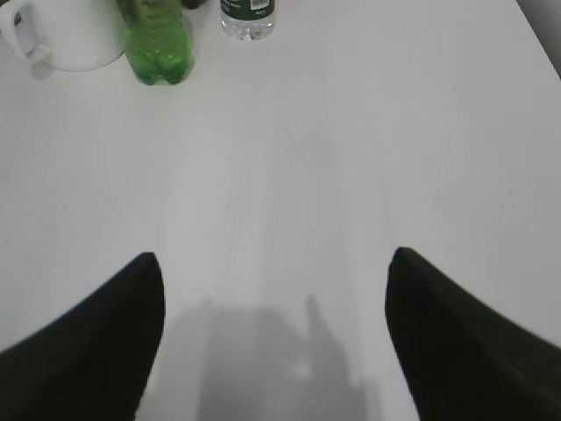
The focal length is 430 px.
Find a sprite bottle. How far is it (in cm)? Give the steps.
Pixel: (159, 45)
Opposite edges: (125, 46), (188, 34)
Size in pixels = sqrt((188 - 125)^2 + (46 - 34)^2) = 64 px
Real size: about 5.4 cm
Distance = focal length * real size / size in pixels = 430 * 5.4 / 64 = 36.3 cm
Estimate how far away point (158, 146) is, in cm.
35.9
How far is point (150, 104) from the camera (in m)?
0.384
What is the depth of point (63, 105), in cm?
38.2
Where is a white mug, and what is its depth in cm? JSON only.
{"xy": [66, 36], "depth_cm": 37.2}
